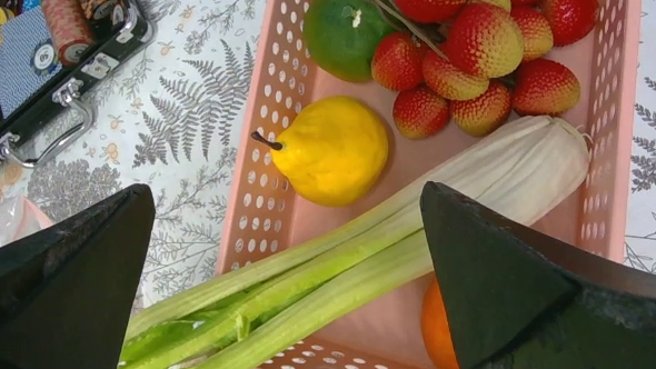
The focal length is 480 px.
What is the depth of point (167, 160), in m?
0.437
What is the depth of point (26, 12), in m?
0.522
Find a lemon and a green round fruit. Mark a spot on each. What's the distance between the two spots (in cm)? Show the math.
Lemon: pixel (335, 149), depth ≈ 29.8 cm
Green round fruit: pixel (345, 31), depth ≈ 32.4 cm
Offset in the image plane ≈ 7.9 cm
Depth offset = 32.4 - 29.8 = 2.6 cm
Total distance = sqrt(offset in the image plane^2 + depth offset^2) = sqrt(7.9^2 + 2.6^2) = 8.3 cm
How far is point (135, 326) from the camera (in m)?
0.271
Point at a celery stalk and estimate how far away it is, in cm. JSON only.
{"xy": [336, 280], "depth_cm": 27.3}
